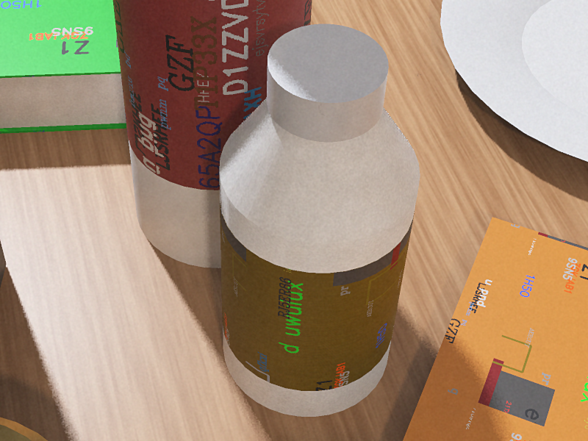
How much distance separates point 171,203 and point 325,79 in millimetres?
111

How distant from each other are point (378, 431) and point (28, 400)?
0.363 ft

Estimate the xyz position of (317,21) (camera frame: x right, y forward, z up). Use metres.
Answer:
(0.010, 0.470, 0.087)

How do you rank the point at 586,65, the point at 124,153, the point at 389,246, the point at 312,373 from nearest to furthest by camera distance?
the point at 389,246, the point at 312,373, the point at 124,153, the point at 586,65

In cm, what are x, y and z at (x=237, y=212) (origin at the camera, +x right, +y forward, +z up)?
(-1.5, 28.2, 0.2)

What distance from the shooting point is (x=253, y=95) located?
12.58 inches

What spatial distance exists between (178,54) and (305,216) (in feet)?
0.22

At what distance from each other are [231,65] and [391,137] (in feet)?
0.19

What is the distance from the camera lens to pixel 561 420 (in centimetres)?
32.3

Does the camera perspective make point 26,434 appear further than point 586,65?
No

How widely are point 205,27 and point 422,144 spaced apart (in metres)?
0.15

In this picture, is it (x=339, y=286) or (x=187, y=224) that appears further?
(x=187, y=224)

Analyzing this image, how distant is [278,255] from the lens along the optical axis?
28.2 centimetres

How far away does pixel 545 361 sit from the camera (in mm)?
337

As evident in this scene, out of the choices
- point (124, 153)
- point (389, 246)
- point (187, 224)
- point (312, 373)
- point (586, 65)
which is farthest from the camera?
point (586, 65)

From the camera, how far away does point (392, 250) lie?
290mm

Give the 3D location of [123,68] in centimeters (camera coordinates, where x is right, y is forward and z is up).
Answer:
(-5.3, 33.1, 4.7)

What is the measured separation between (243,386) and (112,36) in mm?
153

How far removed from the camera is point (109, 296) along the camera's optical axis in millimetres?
366

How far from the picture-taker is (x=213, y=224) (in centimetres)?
35.9

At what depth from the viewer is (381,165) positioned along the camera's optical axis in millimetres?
275

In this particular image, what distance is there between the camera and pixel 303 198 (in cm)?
27.1

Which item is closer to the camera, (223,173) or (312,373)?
(223,173)
